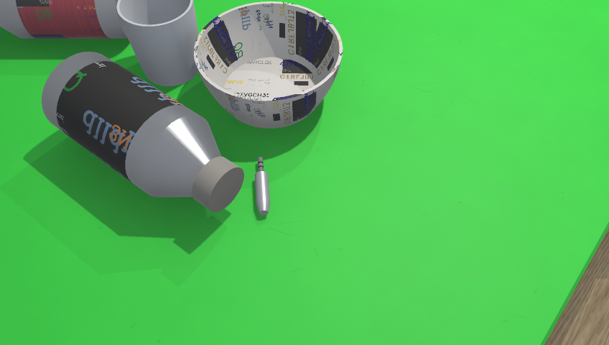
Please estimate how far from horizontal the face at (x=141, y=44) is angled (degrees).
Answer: 87
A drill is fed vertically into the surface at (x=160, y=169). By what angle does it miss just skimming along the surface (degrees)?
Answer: 32
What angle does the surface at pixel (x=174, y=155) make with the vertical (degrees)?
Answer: 51
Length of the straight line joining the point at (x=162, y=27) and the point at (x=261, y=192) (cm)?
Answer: 13
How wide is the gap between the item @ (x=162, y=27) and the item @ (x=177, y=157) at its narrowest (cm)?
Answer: 2
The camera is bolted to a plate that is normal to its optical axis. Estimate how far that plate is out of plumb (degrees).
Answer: 54
